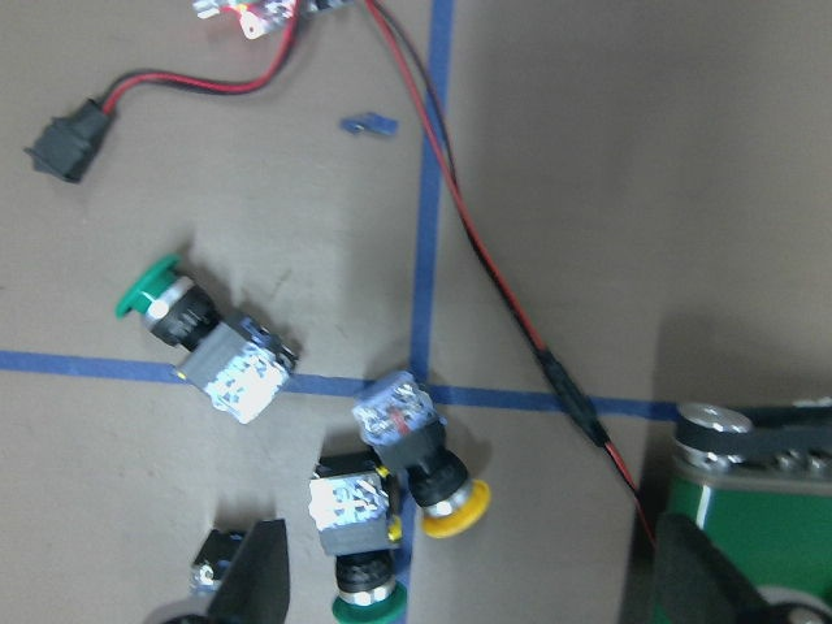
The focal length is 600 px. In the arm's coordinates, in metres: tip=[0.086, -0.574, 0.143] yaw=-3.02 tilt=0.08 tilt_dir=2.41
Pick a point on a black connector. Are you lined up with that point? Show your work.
Black connector: pixel (65, 150)
Where the gripper would land: (431, 377)
Error right in the picture ≈ -0.160 m
Error up in the picture ≈ 0.114 m
Picture right, in the arm's axes = (cos(yaw), sin(yaw)) = (cos(-3.02), sin(-3.02)) = (-0.993, -0.121)
Picture up, in the arm's axes = (-sin(yaw), cos(yaw)) = (0.121, -0.993)
Move = error right × picture right + error up × picture up = -0.160 × (-0.993, -0.121) + 0.114 × (0.121, -0.993) = (0.173, -0.094) m
Target = tip + move = (0.086, -0.574) + (0.173, -0.094) = (0.259, -0.668) m
Length of the move = √(0.173² + (-0.094)²) = 0.197 m
Lined up (within 0.02 m)? 0.197 ≥ 0.02, so no
